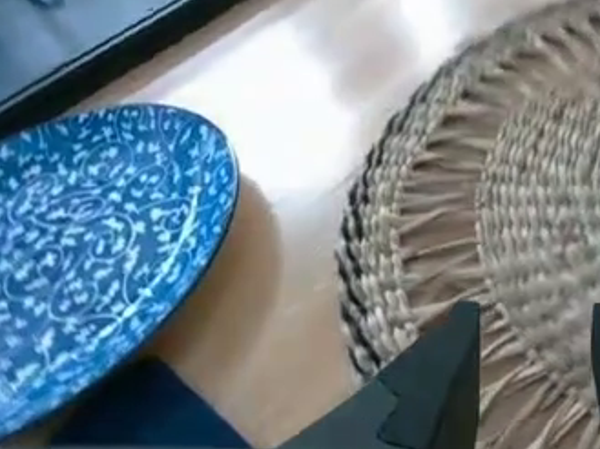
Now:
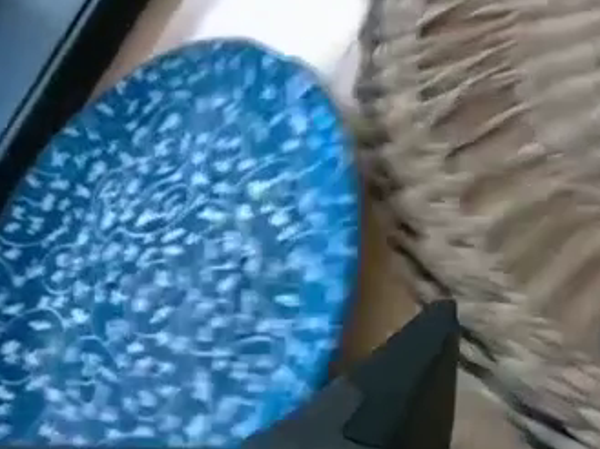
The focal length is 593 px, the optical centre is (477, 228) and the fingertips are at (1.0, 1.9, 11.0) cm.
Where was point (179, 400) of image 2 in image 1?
[20, 349]
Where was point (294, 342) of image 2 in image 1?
[136, 320]
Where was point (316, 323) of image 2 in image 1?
[157, 308]
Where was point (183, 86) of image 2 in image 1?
[131, 131]
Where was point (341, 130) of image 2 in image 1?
[232, 186]
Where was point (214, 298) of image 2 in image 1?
[86, 281]
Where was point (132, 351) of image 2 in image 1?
out of view
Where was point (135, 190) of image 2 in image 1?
[58, 193]
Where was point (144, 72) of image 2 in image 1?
[107, 112]
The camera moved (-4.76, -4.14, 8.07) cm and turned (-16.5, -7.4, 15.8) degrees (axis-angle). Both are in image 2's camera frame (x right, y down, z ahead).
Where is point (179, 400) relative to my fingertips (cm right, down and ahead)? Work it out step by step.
Match in image 1: (20, 349)
Lens distortion: small
Without the rotation = (20, 349) rotated by (16.5, 7.4, -15.8) degrees = (167, 272)
Disparity in y = 272 - 400 = -128 px
Pixels from centre = 272 - 228 = 44 px
Depth = (focal length * move down - pixels from centre * move ahead) / disparity = (593 * (-4.14) - 44 * 8.07) / (-128) = (-2455.02 - 355.08) / (-128) = -2810.1 / (-128) = 22.0 cm
Right of the camera = (x - centre x) * depth / focal length = (179 - 477) * 22.0 / 593 = -11.1 cm
Down from the camera = (y - centre y) * depth / focal length = (400 - 228) * 22.0 / 593 = 6.4 cm
Offset = (right, down, depth) - fingertips = (-11.1, 6.4, 22.0) - (1.0, 1.9, 11.0) = (-12.1, 4.5, 11.0) cm
Would the fingertips close on that exact spot? no
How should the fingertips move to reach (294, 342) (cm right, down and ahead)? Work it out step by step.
Match in image 1: (136, 320)
Lens distortion: small
Without the rotation = (136, 320) rotated by (16.5, 7.4, -15.8) degrees = (249, 222)
Disparity in y = 222 - 342 = -120 px
Pixels from centre = 222 - 228 = -6 px
Depth = (focal length * move down - pixels from centre * move ahead) / disparity = (593 * (-4.14) - (-6) * 8.07) / (-120) = (-2455.02 - (-48.42)) / (-120) = -2406.6 / (-120) = 20.1 cm
Right of the camera = (x - centre x) * depth / focal length = (294 - 477) * 20.1 / 593 = -6.2 cm
Down from the camera = (y - centre y) * depth / focal length = (342 - 228) * 20.1 / 593 = 3.9 cm
Offset = (right, down, depth) - fingertips = (-6.2, 3.9, 20.1) - (1.0, 1.9, 11.0) = (-7.2, 2.0, 9.1) cm
Would the fingertips close on that exact spot? no
